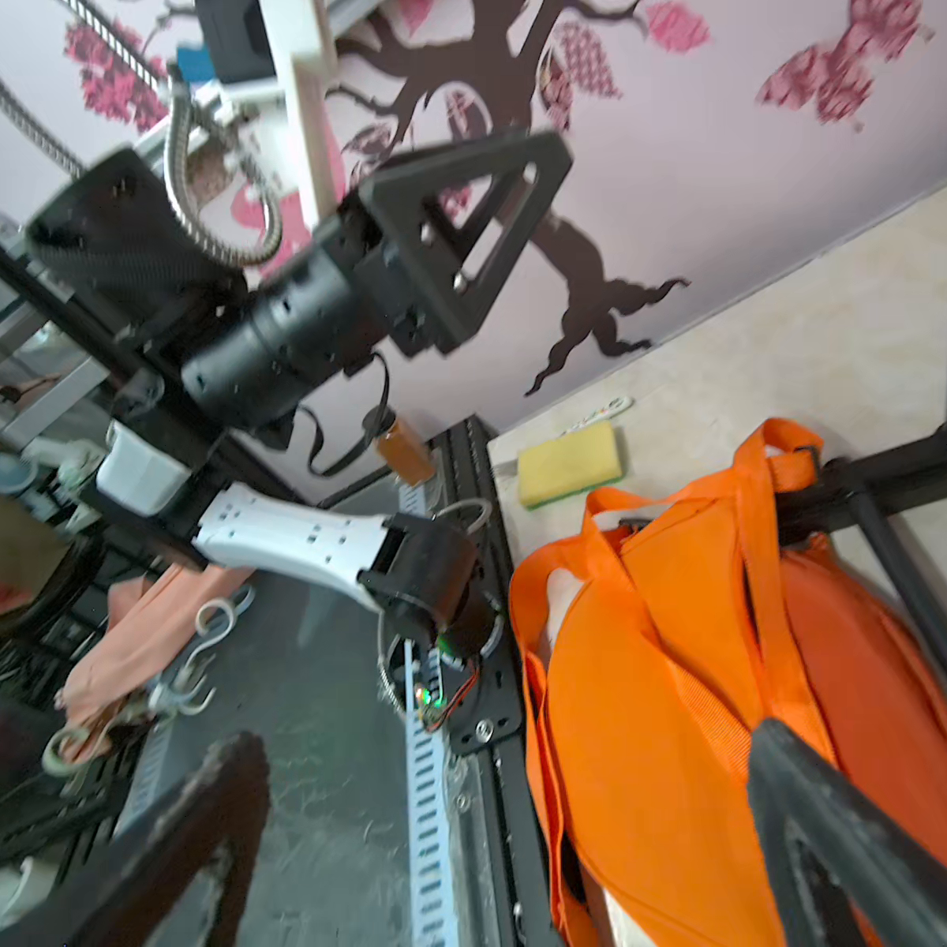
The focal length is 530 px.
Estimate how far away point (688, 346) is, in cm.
63.5
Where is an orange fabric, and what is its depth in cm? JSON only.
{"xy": [717, 633], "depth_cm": 37.4}
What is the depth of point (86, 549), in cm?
152.1
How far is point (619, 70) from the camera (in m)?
0.538
